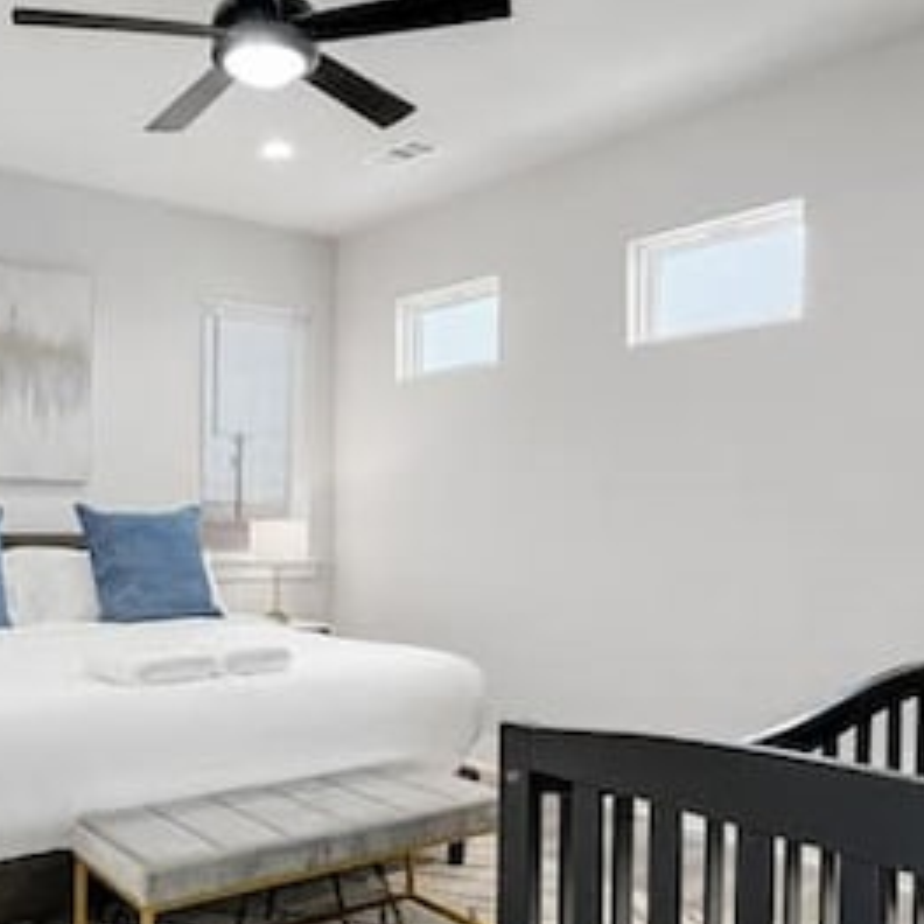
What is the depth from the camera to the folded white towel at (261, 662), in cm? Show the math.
Edges: (222, 663), (292, 655)
Actual size parallel to the image plane ≈ 21.7 cm
Size in pixels = √((292 − 222)² + (663 − 655)²) = 70 px
Focal length ≈ 1060 px
Depth = focal length × actual size / size in pixels = 1060 × 21.7 / 70 = 328.6 cm
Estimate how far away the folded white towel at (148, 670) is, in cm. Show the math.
Edges: (89, 673), (221, 664)
Actual size parallel to the image plane ≈ 38.0 cm
Size in pixels = √((221 − 89)² + (673 − 664)²) = 132 px
Depth = focal length × actual size / size in pixels = 1060 × 38.0 / 132 = 305.2 cm
